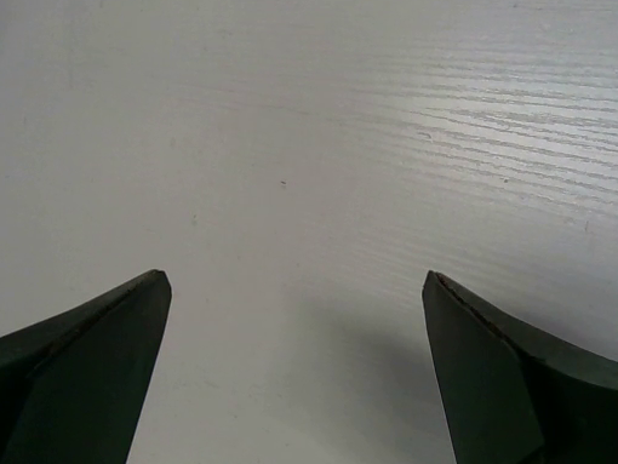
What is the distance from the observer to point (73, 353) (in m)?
0.092

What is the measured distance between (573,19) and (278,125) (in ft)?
0.495

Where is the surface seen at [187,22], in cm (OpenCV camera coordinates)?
(-7.8, -13.4, 30.1)

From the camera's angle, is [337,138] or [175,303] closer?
[337,138]

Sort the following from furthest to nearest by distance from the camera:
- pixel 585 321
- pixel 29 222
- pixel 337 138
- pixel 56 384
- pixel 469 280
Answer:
pixel 29 222 > pixel 337 138 > pixel 469 280 > pixel 585 321 > pixel 56 384

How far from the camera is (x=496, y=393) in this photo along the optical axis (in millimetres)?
93

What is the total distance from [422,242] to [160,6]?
0.232 meters

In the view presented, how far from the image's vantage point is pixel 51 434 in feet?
0.280

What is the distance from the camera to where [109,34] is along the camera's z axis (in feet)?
1.107

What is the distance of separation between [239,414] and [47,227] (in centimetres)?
22.1

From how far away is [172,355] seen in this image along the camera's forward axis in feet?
1.027

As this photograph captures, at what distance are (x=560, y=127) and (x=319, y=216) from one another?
12.2 cm

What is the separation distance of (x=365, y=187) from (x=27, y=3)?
337 millimetres

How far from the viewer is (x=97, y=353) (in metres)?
0.103

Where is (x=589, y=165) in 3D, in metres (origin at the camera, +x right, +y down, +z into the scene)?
(0.117, -0.028, 0.194)

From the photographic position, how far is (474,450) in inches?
4.12

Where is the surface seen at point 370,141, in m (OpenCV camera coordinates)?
(0.031, -0.046, 0.242)

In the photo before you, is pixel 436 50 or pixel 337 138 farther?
pixel 337 138

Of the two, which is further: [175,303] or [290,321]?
[175,303]

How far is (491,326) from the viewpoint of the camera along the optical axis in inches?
3.88

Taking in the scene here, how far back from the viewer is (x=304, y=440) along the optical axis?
0.868 feet

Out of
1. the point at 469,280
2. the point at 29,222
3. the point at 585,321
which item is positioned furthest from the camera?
the point at 29,222

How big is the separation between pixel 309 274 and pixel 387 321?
0.050 metres
